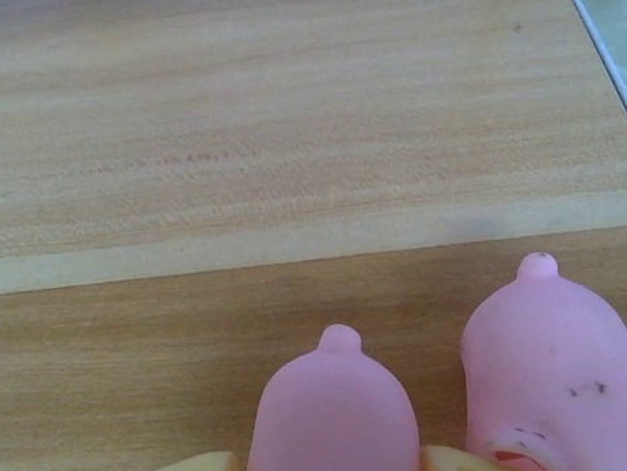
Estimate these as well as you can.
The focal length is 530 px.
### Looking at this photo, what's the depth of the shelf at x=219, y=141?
~0.144 meters

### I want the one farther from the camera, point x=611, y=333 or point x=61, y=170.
point x=61, y=170

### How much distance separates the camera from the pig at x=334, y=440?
~0.077 meters

